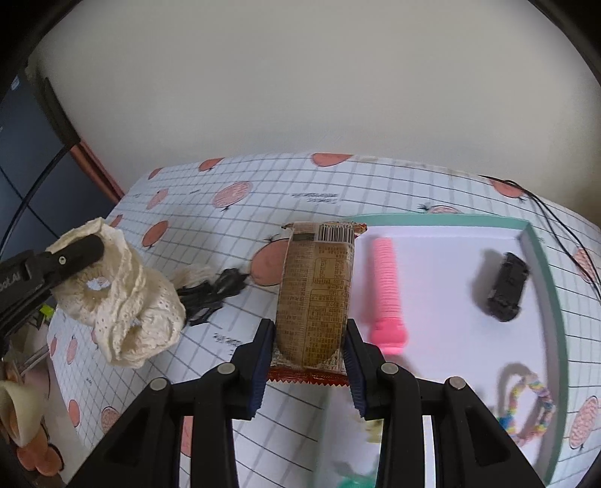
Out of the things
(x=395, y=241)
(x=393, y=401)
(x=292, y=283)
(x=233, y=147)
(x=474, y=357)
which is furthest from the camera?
(x=233, y=147)

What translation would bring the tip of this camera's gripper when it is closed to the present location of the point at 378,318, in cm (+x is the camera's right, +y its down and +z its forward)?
(5.8, 0.5, 4.4)

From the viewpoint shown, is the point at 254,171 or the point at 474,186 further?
the point at 254,171

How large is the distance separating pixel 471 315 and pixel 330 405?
15.1 centimetres

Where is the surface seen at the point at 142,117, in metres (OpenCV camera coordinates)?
(-0.542, -0.493, 0.509)

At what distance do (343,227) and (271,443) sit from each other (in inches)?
7.43

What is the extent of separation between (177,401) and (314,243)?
0.10 metres

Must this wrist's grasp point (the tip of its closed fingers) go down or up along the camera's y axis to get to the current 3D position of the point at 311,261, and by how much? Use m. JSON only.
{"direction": "up", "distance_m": 0.039}

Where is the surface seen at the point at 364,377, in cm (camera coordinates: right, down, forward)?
(2.2, 4.1, 7.5)

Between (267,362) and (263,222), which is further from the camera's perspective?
(263,222)

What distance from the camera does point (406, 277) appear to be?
0.686 ft

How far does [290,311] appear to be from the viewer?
114 millimetres

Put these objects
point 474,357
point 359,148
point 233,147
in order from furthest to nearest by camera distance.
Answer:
point 233,147, point 359,148, point 474,357

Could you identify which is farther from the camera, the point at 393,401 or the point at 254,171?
the point at 254,171

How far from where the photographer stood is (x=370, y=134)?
343 millimetres

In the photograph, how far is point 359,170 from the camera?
0.32 metres

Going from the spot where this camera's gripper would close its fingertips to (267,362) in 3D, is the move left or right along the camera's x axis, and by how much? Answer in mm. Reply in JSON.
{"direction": "left", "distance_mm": 18}

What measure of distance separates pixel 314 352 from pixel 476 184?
324 millimetres

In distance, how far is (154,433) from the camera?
4.2cm

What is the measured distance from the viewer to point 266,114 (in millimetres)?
386

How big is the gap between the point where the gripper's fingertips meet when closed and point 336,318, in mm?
27

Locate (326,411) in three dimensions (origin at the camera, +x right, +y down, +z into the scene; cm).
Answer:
(1.9, 12.2, 16.5)

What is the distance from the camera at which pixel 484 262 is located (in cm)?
19.1

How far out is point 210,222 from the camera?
34.2 centimetres

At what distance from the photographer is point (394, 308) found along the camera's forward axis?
0.566ft

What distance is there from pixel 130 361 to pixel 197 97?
554mm

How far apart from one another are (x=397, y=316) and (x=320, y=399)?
95 mm
